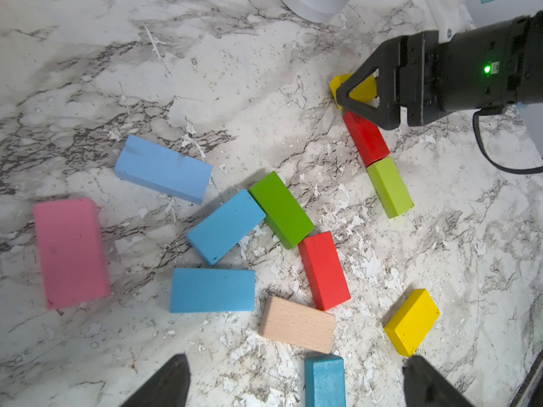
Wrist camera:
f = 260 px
how far the light green block at (x=390, y=188) from gripper fingers
That's about 22.6 cm.
Would the gripper still be short of the tan block at (x=298, y=322) after advancing 4.5 cm in the direction it points? True or false?
true
Left of the end effector or right of it, where's the red block at (x=365, y=139)?
Right.
What is the full left/right, up/down, forward/back move of the jaws toward the teal block at (x=325, y=399)?
2.3 cm right, 12.0 cm down and 5.8 cm forward to get there.
Need the vertical delta between the gripper's pointing axis and the red block at (x=365, y=139) in end-effector coordinates.
3.4 cm up.
